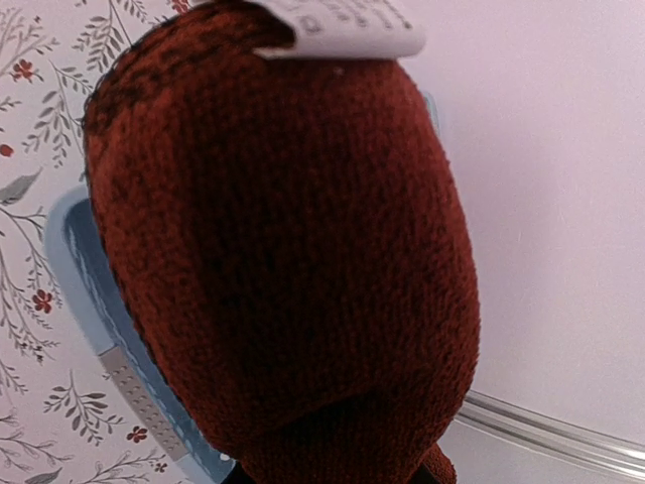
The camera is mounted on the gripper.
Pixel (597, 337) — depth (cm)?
23.9

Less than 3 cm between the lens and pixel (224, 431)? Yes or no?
no

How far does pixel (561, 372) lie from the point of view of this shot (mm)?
274

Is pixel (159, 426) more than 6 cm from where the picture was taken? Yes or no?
yes

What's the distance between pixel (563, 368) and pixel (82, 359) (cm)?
41.5

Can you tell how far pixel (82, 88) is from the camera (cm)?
15.6

